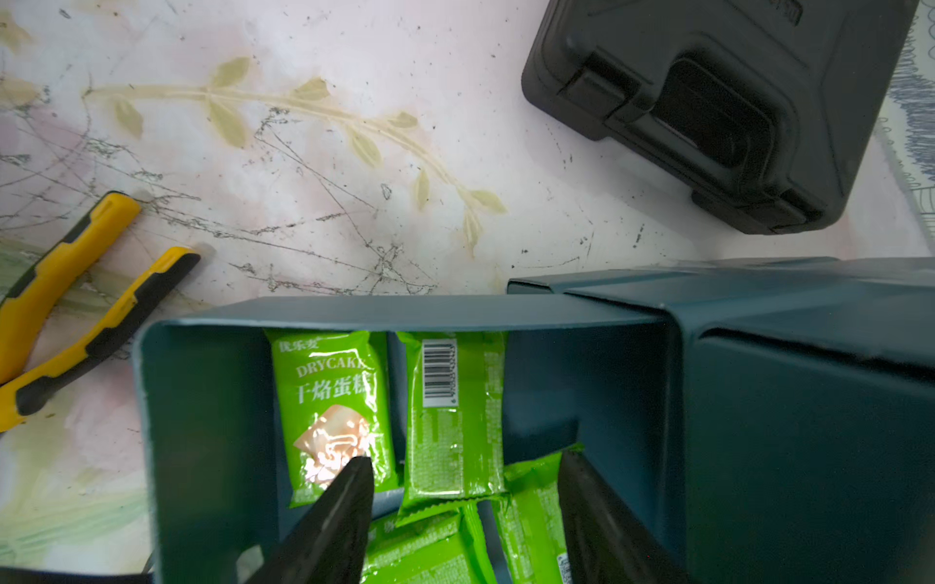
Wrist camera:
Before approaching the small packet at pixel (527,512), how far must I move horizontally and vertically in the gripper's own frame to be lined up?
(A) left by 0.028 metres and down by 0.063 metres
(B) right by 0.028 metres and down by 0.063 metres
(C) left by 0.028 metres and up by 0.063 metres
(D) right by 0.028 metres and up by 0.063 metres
B
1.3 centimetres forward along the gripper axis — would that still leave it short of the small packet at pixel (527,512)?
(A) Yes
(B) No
A
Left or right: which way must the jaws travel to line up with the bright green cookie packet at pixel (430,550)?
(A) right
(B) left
B
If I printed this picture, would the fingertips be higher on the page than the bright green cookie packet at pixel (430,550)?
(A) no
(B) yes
B
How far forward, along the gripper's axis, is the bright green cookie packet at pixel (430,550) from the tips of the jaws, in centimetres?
1.7 centimetres.
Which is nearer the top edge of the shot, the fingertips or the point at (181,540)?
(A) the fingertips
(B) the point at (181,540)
A
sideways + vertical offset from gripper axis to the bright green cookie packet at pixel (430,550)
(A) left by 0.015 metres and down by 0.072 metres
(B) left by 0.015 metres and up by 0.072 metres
A
